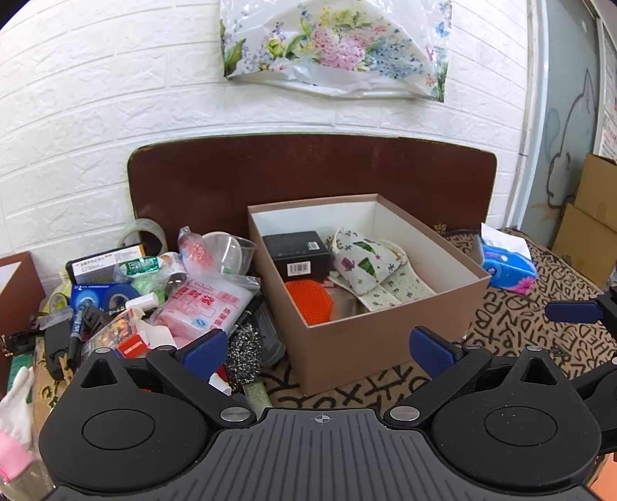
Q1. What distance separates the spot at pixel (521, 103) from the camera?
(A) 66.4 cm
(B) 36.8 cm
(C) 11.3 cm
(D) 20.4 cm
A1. A

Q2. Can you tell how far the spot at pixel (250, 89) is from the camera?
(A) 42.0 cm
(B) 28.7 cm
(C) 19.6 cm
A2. A

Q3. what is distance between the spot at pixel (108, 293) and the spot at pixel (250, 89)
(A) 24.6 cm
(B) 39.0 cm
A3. B

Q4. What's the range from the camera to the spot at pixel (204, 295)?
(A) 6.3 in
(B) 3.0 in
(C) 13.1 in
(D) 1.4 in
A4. C

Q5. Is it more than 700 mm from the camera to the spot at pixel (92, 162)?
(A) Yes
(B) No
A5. B

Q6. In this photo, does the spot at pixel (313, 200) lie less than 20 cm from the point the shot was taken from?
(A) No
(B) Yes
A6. A

